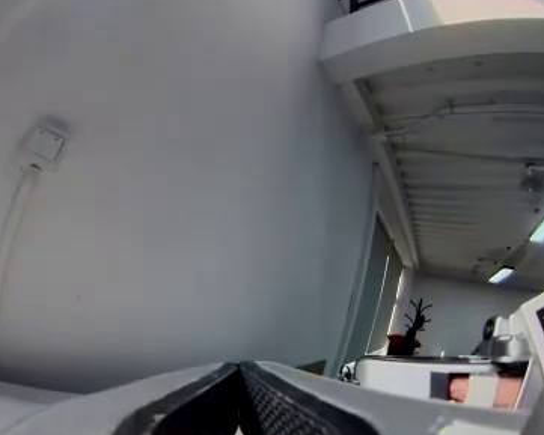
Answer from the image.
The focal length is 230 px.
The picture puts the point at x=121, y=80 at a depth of 47.1 cm.
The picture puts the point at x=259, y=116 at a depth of 85.5 cm.
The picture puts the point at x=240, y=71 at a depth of 78.0 cm.
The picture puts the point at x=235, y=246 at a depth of 75.5 cm.
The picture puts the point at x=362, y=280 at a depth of 176.2 cm.
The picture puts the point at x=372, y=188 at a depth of 197.6 cm.
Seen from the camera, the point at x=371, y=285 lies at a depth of 277.6 cm.
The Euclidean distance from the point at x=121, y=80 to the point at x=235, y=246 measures 59.6 cm.
